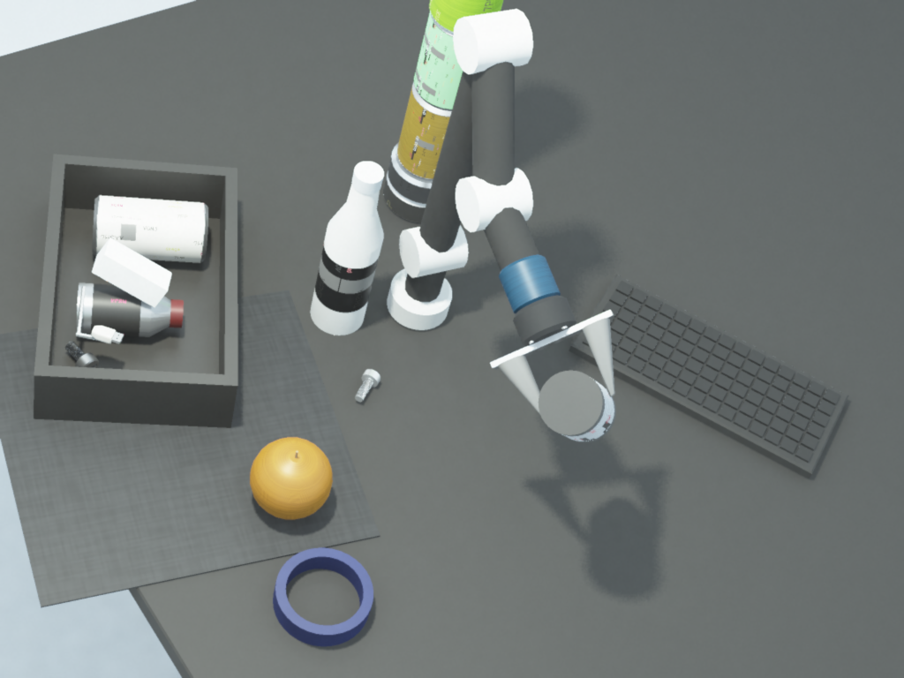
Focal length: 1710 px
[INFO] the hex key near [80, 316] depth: 1.76 meters
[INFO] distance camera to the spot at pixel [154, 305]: 1.78 meters
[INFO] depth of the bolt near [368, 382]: 1.84 meters
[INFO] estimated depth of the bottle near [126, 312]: 1.79 meters
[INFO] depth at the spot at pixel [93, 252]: 1.86 meters
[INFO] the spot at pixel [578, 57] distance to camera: 2.25 meters
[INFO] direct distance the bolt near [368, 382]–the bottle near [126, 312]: 0.27 meters
